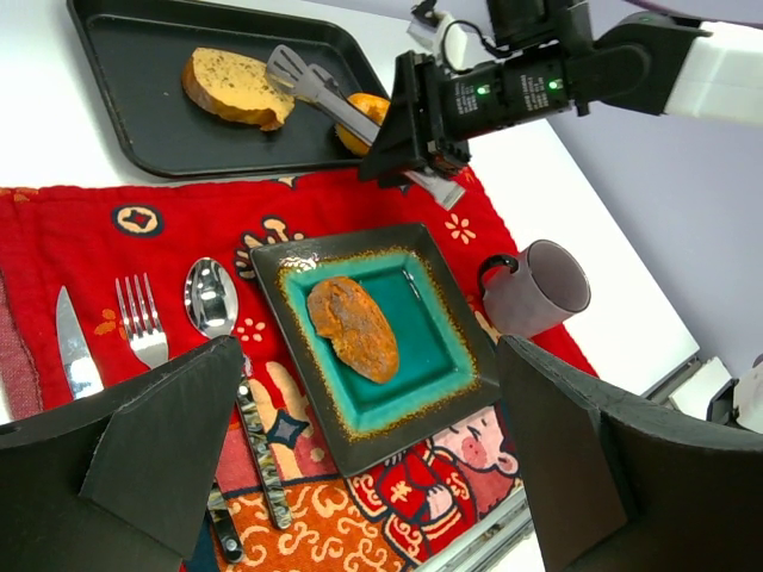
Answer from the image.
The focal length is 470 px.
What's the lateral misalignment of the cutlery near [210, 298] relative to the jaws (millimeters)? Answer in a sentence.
Laterally, the cutlery near [210, 298] lies away from the gripper tips by 130 mm to the left.
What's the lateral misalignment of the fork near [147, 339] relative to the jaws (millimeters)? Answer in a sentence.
Laterally, the fork near [147, 339] lies away from the gripper tips by 168 mm to the left.
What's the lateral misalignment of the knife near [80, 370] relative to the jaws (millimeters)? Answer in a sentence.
Laterally, the knife near [80, 370] lies away from the gripper tips by 198 mm to the left.
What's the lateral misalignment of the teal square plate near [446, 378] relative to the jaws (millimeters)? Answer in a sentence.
Laterally, the teal square plate near [446, 378] lies away from the gripper tips by 65 mm to the right.
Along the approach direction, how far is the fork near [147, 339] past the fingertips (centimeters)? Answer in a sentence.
Depth-wise, along the approach, the fork near [147, 339] lies in front of the fingers by 10.6 cm.
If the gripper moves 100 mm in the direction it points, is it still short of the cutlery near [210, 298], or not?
Yep.
